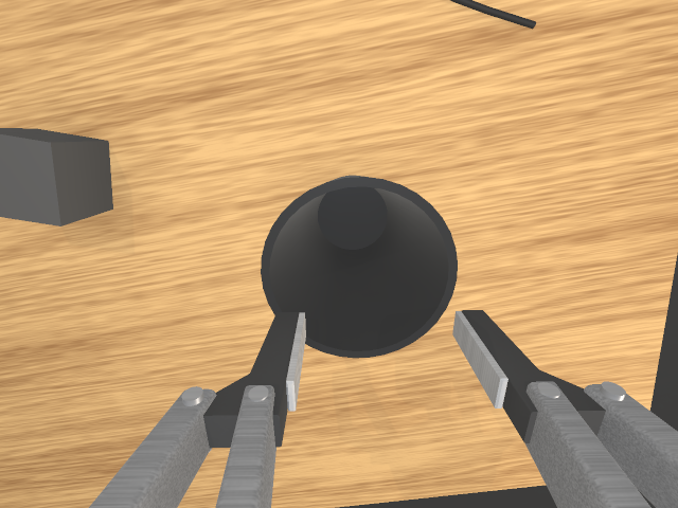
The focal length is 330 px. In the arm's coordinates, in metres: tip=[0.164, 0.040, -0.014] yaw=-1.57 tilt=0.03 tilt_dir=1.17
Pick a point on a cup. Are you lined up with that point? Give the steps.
Cup: at (360, 266)
Where the gripper would land: (365, 246)
Offset right in the image ≈ -0.003 m
Offset up in the image ≈ -0.004 m
Image right, in the arm's axes = (cos(yaw), sin(yaw)) = (cos(-1.57), sin(-1.57)) = (0.001, -1.000)
Image up, in the arm's axes = (-sin(yaw), cos(yaw)) = (1.000, 0.001)
Move = offset right · image right + offset up · image up = -0.003 · (0.001, -1.000) + (-0.004) · (1.000, 0.001) = (-0.004, 0.003) m
Target = tip + move = (0.164, 0.040) + (-0.004, 0.003) = (0.160, 0.043) m
Distance to move = √((-0.004)² + 0.003²) = 0.005 m
Lined up (within 0.02 m)? 0.005 < 0.02, so yes
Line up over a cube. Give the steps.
Cube: at (53, 176)
Where the gripper would land: (365, 246)
Offset right in the image ≈ -0.145 m
Offset up in the image ≈ 0.046 m
Image right, in the arm's axes = (cos(yaw), sin(yaw)) = (cos(-1.57), sin(-1.57)) = (0.001, -1.000)
Image up, in the arm's axes = (-sin(yaw), cos(yaw)) = (1.000, 0.001)
Move = offset right · image right + offset up · image up = -0.145 · (0.001, -1.000) + 0.046 · (1.000, 0.001) = (0.046, 0.145) m
Target = tip + move = (0.164, 0.040) + (0.046, 0.145) = (0.210, 0.185) m
Distance to move = √(0.046² + 0.145²) = 0.152 m
Lined up before the move (within 0.02 m)? 0.152 ≥ 0.02, so no
